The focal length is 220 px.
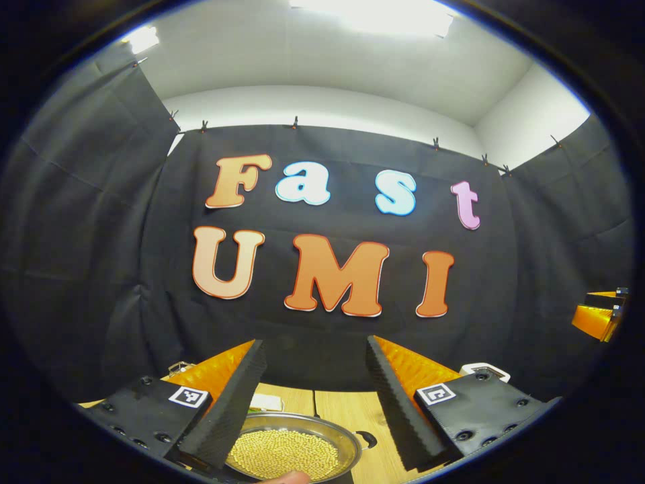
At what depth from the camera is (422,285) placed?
0.765 meters

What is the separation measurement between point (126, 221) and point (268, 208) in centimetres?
66.9

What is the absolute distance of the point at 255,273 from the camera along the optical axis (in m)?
0.783

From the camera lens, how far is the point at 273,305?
0.765 m

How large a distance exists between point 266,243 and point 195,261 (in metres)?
0.323

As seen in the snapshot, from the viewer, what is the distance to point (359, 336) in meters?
0.739

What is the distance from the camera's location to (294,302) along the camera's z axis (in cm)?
75.9

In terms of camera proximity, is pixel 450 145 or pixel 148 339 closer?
pixel 148 339

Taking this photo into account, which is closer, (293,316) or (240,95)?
(293,316)

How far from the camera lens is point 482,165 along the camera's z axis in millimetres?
877

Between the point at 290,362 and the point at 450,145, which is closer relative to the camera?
the point at 290,362

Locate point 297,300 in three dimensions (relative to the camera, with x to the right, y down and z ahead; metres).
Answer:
(-0.091, 0.243, 0.761)

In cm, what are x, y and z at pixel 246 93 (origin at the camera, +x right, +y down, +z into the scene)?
(-62.9, -146.5, 134.2)

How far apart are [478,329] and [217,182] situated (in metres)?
1.383

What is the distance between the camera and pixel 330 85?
141.2cm

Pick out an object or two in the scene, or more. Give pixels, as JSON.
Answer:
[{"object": "small dark loop handle", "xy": [368, 439]}, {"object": "metal pot", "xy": [289, 452]}, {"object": "wooden table", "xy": [342, 409]}]

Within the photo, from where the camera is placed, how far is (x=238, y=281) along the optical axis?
780 millimetres

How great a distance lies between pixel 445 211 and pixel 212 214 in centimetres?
101.2
